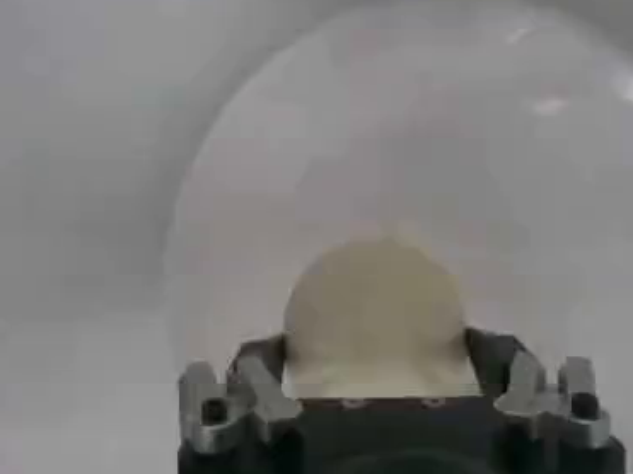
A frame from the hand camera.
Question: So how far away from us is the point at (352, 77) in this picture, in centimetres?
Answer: I'd say 28.6 cm.

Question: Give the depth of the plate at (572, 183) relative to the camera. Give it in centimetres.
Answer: The camera is 30.5 cm from the plate at (572, 183).

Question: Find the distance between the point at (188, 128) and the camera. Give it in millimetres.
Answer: About 302 mm from the camera.

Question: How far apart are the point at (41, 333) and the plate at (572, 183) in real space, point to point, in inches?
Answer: Just about 11.9 in.

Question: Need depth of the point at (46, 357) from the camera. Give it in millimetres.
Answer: 307 mm or so.

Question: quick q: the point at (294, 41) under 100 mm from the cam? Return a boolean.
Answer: false

